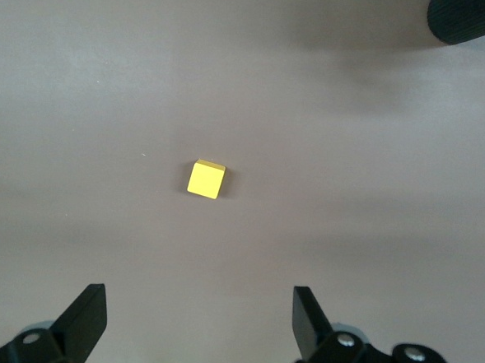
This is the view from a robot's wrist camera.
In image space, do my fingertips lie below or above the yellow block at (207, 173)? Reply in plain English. The fingertips appear below the yellow block at (207, 173) in the image.
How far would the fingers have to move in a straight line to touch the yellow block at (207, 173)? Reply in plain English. Measured at the fingertips, my distance to the yellow block at (207, 173) is 0.356 m.
